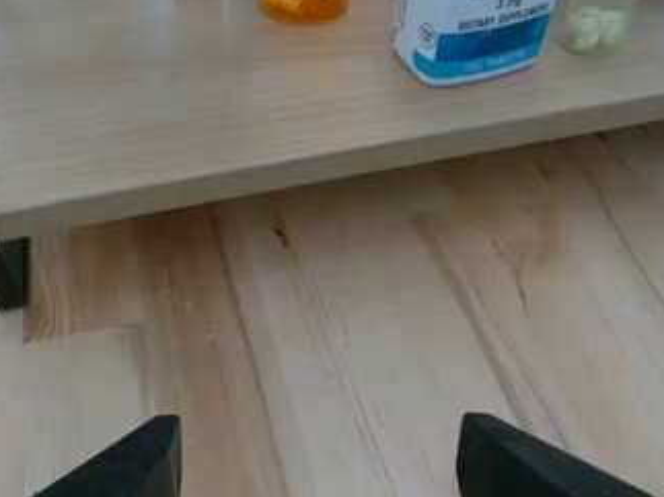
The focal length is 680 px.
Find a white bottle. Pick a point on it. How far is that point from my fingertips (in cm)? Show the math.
Where the fingertips would meet: pixel (335, 444), depth ≈ 10.9 cm
White bottle: pixel (473, 9), depth ≈ 21.9 cm
Ahead = object depth - fingertip depth = 21.9 - 10.9 = 11.0 cm
Right of the fingertips ≈ 5.6 cm
Down from the fingertips ≈ -12.3 cm
Straight-line distance = √(ahead² + right² + down²) = √(11.0² + 5.6² + (-12.3)²) = 17.4 cm
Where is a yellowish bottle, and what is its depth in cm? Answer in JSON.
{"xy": [301, 1], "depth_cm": 27.2}
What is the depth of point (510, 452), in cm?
8.9
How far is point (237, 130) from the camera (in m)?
0.238
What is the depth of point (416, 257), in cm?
26.0
